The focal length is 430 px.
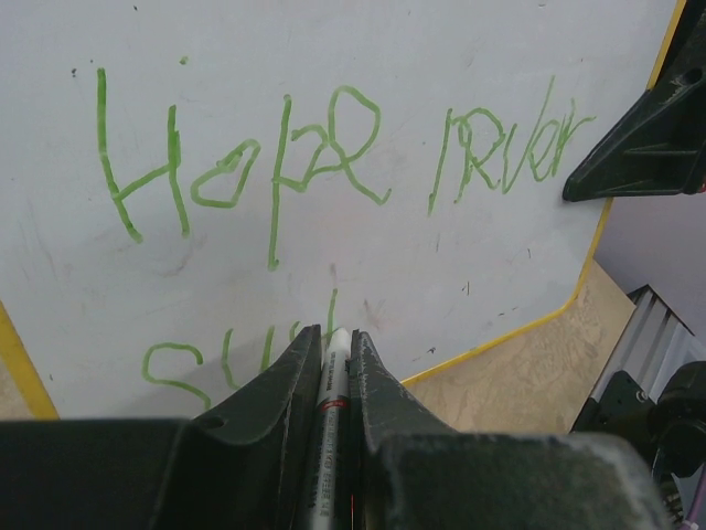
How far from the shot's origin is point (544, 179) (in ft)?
0.70

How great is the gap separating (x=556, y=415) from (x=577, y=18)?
0.41m

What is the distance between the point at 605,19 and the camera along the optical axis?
185mm

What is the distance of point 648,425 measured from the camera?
40.3 cm

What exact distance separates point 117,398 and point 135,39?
10.8cm

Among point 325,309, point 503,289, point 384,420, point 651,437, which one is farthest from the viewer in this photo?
point 651,437

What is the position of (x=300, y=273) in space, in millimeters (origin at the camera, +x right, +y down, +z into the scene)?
(-22, 2, 158)

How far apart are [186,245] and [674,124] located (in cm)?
25.6

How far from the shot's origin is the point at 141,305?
0.13 m

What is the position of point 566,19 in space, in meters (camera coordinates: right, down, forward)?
(0.084, -0.101, 0.173)

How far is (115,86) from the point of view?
0.340 feet

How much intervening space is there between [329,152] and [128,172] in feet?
0.20

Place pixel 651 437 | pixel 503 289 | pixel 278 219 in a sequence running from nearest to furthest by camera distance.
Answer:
pixel 278 219, pixel 503 289, pixel 651 437

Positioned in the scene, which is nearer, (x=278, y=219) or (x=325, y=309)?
(x=278, y=219)

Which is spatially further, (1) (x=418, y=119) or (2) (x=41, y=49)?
(1) (x=418, y=119)

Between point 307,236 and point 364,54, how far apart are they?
2.45 inches

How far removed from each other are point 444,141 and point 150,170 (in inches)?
4.16

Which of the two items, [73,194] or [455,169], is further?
[455,169]

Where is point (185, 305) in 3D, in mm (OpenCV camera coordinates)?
(-56, 12, 139)

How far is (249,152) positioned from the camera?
0.422ft

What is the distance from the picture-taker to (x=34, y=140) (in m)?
0.10

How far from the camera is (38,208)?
0.11 metres

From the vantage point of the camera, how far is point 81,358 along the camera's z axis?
0.420 ft
